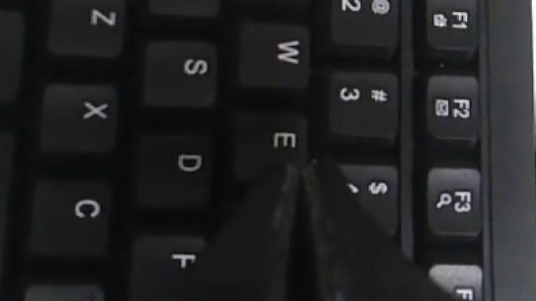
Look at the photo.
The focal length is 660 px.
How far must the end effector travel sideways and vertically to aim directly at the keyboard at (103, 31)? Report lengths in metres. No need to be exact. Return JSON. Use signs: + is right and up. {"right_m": -0.04, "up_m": 0.03}
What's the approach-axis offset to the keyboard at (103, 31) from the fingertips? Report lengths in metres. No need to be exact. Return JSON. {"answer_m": 0.03}
